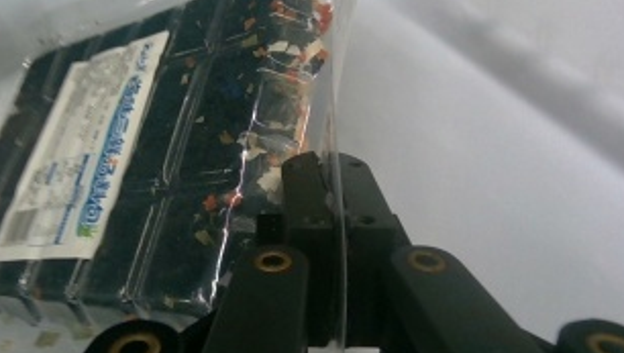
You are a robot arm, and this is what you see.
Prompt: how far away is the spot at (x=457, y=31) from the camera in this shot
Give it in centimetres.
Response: Approximately 20.2cm.

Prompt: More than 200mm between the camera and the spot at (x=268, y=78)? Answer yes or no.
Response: No.

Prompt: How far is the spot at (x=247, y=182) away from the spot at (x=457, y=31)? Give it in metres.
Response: Approximately 0.138m.

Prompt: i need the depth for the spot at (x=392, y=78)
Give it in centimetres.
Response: Approximately 19.8cm.

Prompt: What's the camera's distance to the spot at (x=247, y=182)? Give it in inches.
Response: Approximately 4.4in.

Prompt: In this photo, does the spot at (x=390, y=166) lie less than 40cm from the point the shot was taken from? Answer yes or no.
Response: Yes.

